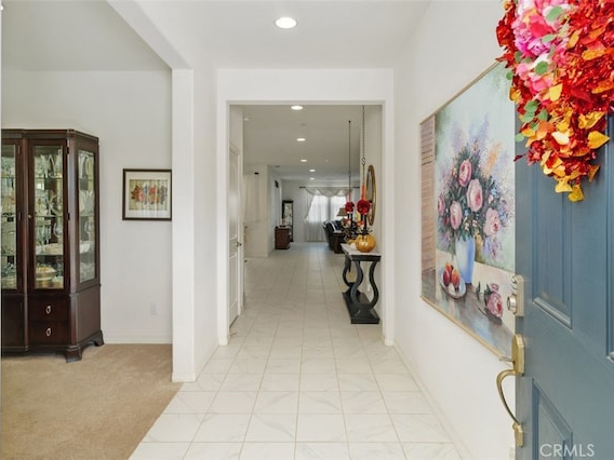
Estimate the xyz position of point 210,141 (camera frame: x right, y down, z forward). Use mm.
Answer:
(-857, -779, 3554)

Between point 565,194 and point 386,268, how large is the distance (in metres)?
3.12

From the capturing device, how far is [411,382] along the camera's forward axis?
2998mm

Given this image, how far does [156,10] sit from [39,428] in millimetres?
2553

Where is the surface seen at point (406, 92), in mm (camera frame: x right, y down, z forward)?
(801, -1107, 3264)

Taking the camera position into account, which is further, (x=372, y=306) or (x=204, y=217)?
(x=372, y=306)

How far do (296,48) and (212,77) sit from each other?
2.72ft

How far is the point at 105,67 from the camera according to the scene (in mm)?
3710

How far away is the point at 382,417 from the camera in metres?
2.50

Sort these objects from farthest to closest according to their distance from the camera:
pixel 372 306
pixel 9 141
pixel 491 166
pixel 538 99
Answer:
pixel 372 306
pixel 9 141
pixel 491 166
pixel 538 99

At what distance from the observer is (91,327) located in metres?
3.71

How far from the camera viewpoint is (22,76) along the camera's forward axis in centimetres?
378

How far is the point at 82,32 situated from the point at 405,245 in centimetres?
297

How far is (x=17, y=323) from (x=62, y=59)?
234 cm

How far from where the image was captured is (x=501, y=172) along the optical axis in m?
1.64

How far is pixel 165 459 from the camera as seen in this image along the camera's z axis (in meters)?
2.06

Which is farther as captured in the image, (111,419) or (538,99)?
(111,419)

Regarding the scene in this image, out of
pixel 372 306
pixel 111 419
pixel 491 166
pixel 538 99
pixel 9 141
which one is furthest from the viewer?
pixel 372 306

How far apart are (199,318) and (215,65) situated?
89.2 inches

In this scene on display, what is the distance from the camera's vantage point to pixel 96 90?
12.6ft

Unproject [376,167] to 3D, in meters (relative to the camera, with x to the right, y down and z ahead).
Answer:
(0.87, -0.78, 5.06)

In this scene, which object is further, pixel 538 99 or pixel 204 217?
pixel 204 217

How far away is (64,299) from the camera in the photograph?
3.45 m
